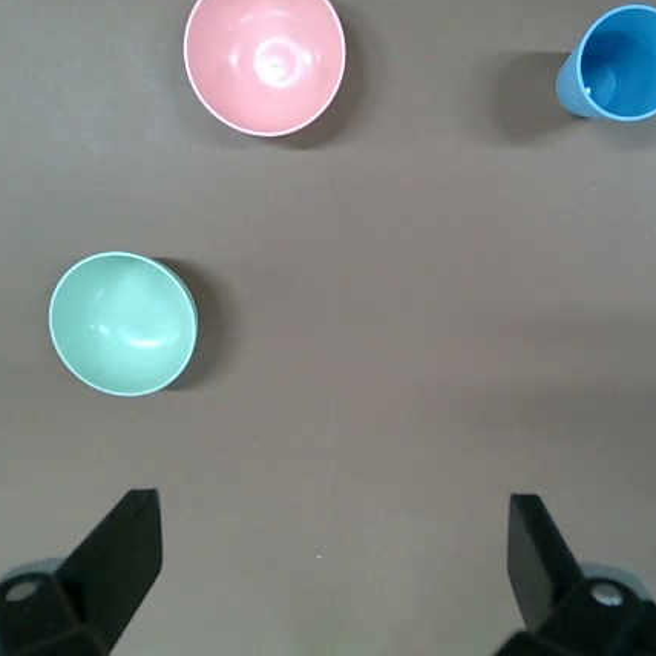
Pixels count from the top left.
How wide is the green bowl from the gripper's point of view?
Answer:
Around 133 mm.
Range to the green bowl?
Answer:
Around 580 mm.
